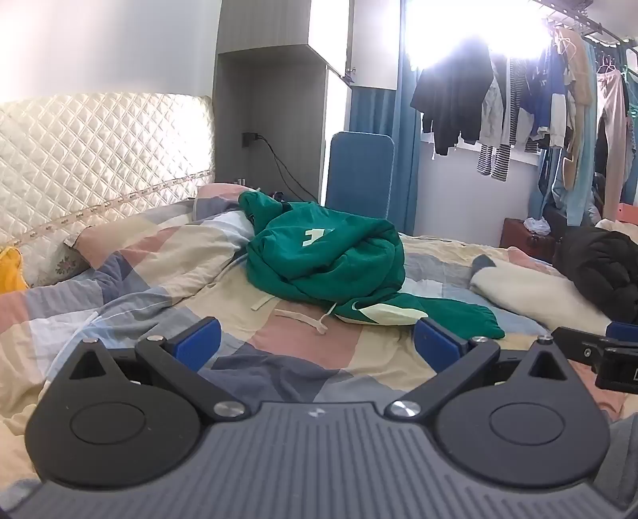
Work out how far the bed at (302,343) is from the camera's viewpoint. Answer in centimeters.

Maybe 56.3 cm.

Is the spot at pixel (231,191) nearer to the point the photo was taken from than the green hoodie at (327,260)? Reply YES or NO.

NO

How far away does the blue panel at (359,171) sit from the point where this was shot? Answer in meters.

About 1.805 m from the camera.

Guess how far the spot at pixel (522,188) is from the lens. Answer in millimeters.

I'd estimate 2440 mm.

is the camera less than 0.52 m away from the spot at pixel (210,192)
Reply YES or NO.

NO

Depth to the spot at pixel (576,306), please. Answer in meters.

Maybe 0.604 m.

